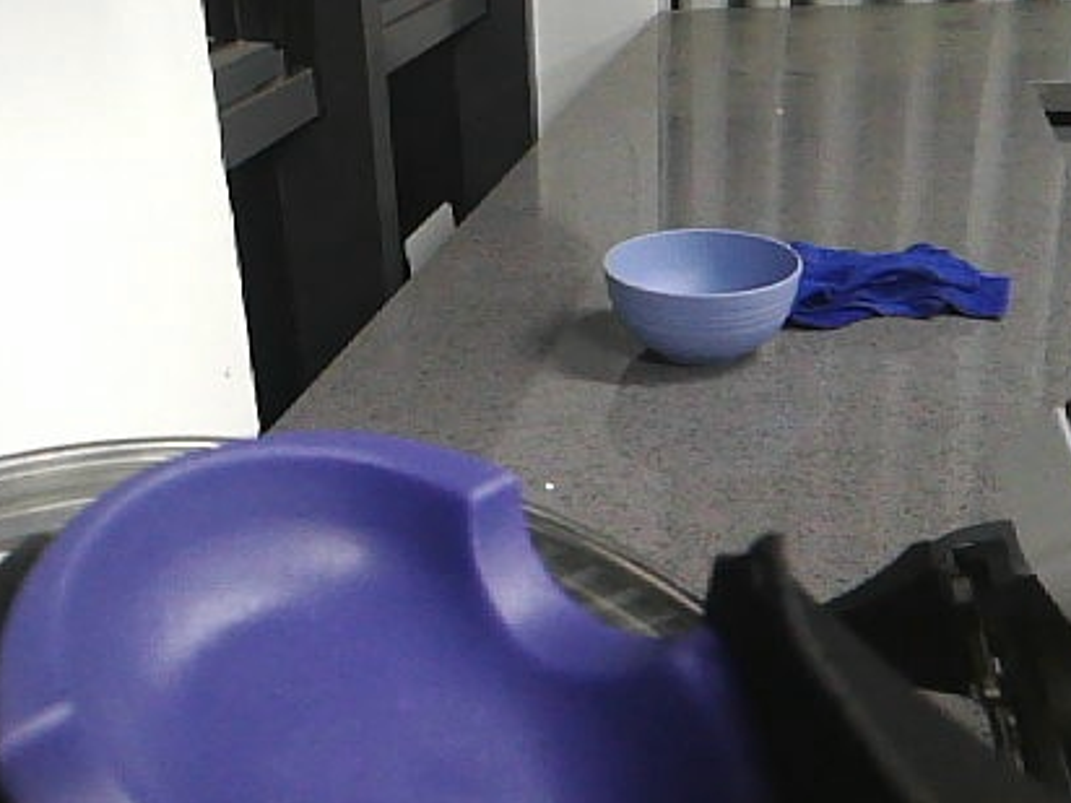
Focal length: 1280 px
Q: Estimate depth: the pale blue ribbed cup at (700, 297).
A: Roughly 90.6 centimeters.
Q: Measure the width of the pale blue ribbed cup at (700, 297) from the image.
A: Something like 13.1 centimeters.
